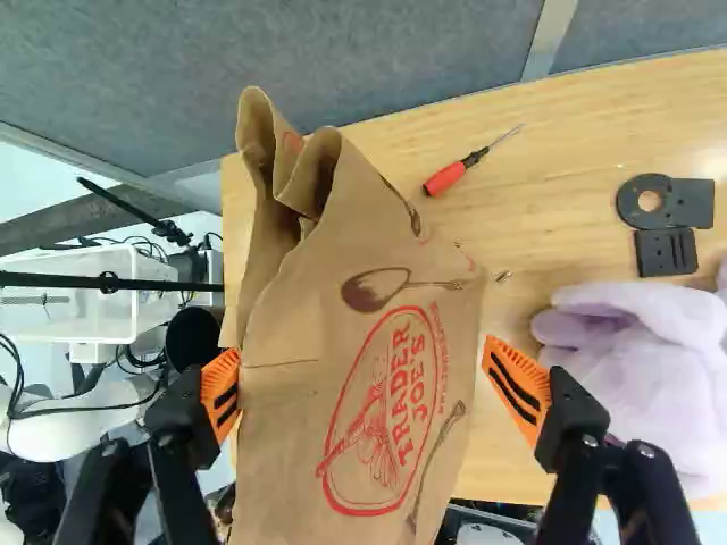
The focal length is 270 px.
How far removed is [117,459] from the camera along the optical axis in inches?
3.81

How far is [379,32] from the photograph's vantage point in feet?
1.171

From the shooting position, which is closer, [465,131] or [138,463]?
[138,463]

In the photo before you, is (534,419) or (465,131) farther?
(465,131)

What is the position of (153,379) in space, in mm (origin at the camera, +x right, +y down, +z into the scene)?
(-635, 282, 775)

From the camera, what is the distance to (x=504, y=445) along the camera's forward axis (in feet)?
1.267

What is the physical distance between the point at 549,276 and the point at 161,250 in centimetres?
116.1

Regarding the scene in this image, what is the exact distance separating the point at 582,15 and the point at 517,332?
0.427 meters

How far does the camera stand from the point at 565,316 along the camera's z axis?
13.27 inches

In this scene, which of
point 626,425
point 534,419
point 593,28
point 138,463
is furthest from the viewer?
point 593,28

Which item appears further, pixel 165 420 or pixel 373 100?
pixel 373 100

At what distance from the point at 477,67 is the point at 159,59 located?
0.462 m

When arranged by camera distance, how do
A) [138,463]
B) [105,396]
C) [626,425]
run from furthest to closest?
[105,396] → [626,425] → [138,463]

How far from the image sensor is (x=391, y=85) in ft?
1.451

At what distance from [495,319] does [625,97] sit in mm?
359

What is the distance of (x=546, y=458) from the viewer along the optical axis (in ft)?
0.374

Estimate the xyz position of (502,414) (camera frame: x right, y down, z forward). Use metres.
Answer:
(0.186, 0.191, 0.389)

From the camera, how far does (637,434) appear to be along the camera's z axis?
210 millimetres

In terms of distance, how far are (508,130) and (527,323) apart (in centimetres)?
28.9

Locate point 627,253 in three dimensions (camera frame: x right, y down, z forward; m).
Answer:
(0.340, -0.038, 0.356)

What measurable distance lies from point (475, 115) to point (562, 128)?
126 mm

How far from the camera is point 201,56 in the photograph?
368 mm

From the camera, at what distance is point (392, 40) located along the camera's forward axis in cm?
37.0
